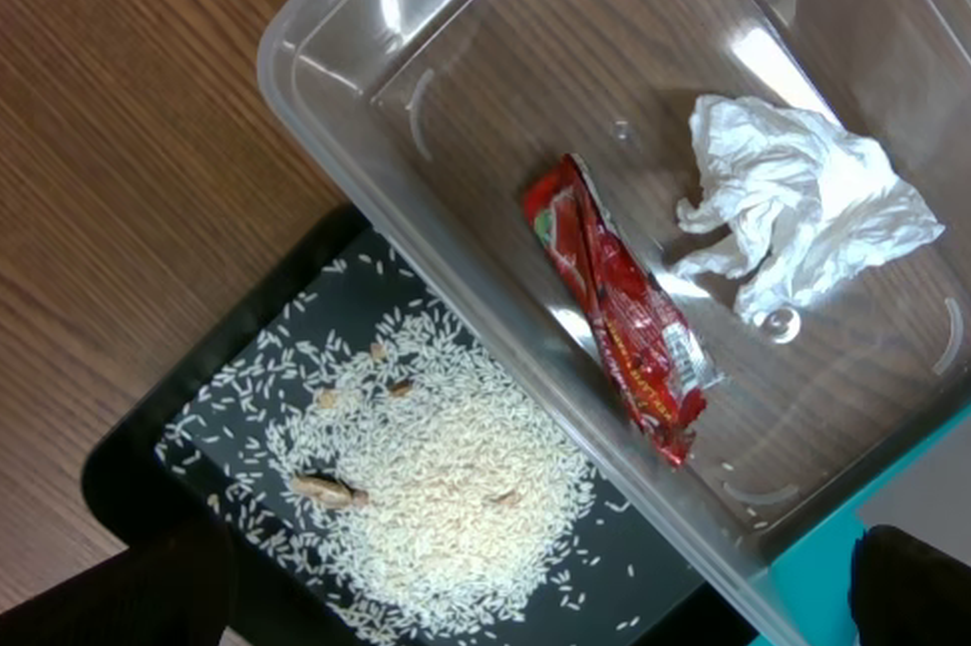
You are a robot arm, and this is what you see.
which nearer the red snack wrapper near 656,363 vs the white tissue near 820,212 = white tissue
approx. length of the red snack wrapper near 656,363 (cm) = 12.9
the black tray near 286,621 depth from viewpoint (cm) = 32.0
